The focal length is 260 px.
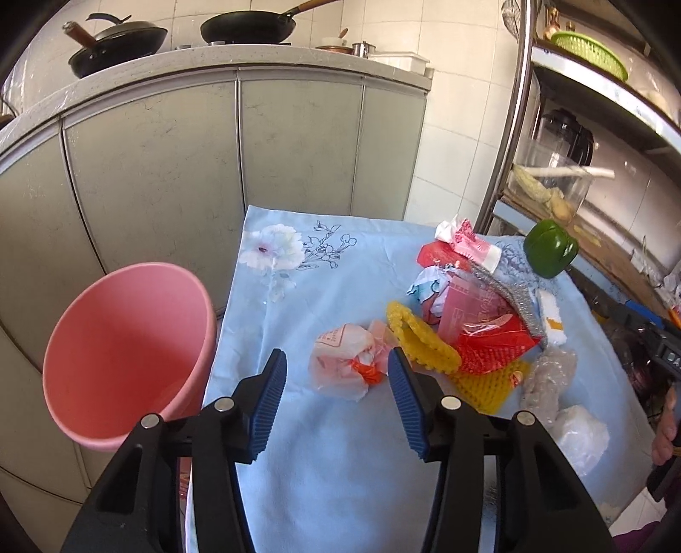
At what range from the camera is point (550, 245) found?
29.3cm

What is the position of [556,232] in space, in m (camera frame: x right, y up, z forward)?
(0.326, 0.085, 0.285)

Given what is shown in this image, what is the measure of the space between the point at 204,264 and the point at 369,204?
2.116 feet

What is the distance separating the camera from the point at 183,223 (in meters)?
0.530

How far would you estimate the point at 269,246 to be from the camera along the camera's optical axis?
306mm

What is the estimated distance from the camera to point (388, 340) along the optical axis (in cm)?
18.3

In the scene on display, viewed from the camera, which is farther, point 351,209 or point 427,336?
point 351,209

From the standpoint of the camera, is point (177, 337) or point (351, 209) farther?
point (351, 209)

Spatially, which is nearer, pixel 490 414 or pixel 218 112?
pixel 490 414

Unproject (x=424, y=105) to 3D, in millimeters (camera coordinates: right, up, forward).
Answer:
(352, 751, 838)

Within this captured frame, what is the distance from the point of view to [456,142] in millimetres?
843

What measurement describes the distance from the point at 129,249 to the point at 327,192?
1.967ft

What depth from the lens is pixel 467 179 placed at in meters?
0.886

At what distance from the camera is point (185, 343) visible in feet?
1.087

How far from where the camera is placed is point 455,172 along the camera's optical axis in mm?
915

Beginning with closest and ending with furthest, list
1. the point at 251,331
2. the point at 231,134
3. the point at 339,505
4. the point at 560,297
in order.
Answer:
1. the point at 339,505
2. the point at 251,331
3. the point at 560,297
4. the point at 231,134

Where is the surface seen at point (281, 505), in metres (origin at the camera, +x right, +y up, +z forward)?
(-0.035, -0.132, 0.117)

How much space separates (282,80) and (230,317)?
1.911 ft

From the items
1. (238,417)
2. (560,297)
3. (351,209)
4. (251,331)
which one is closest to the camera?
(238,417)

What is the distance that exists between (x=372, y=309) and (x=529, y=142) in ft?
1.999

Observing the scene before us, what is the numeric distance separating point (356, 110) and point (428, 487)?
0.864 m

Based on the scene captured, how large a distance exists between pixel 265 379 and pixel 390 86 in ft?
3.109

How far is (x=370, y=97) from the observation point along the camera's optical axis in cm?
66.3
